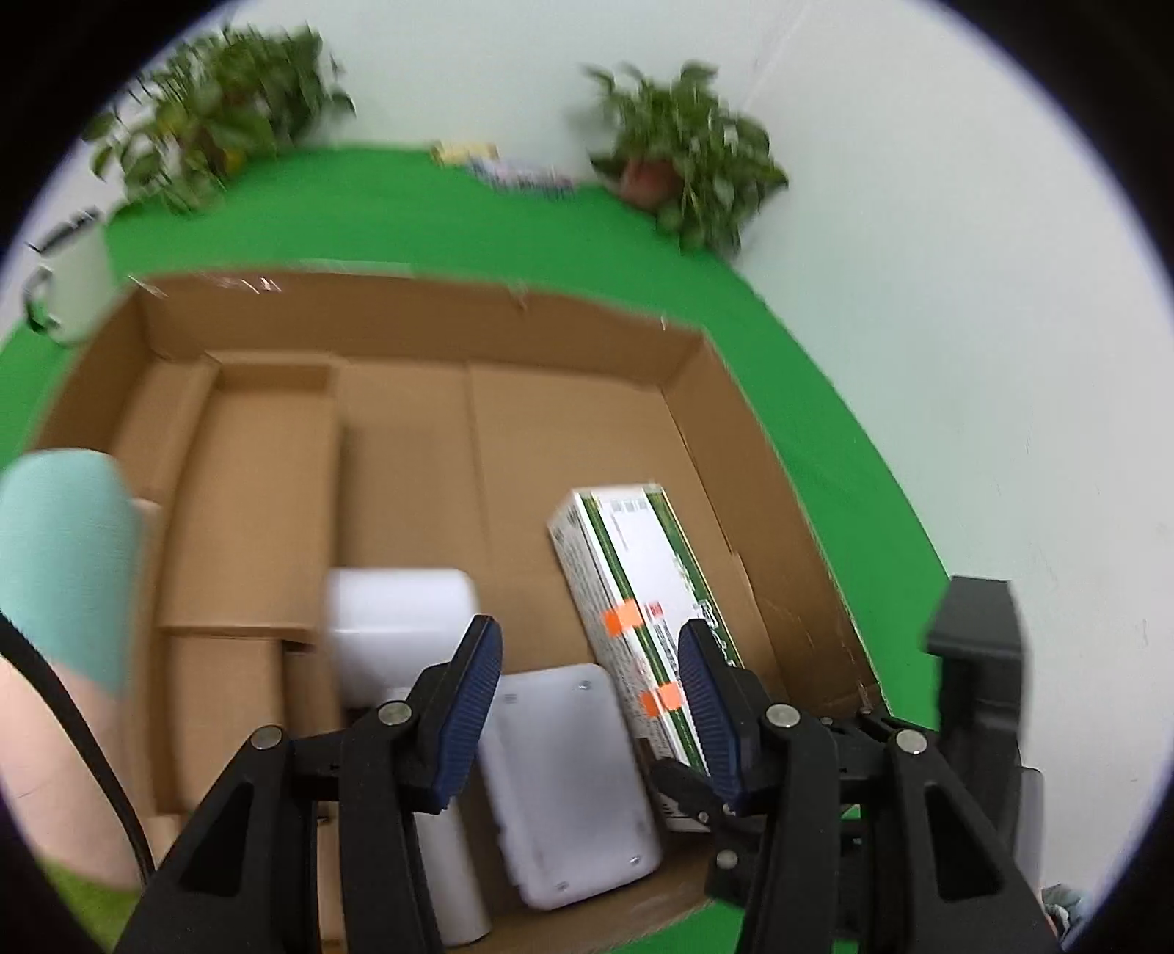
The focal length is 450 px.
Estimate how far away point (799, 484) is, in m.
0.43
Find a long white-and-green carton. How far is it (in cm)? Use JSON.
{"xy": [625, 555], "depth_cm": 23.0}
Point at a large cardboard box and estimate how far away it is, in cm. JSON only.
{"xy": [303, 425], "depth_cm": 18.6}
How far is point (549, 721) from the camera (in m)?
0.17
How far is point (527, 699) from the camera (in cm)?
17.6
